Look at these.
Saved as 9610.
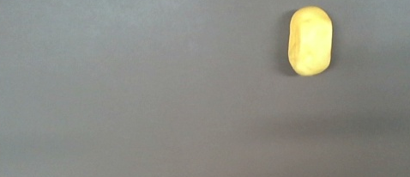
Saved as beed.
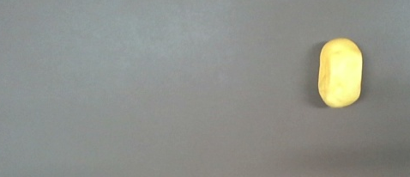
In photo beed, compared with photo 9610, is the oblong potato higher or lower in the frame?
Lower.

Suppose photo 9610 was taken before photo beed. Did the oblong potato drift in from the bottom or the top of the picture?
The top.

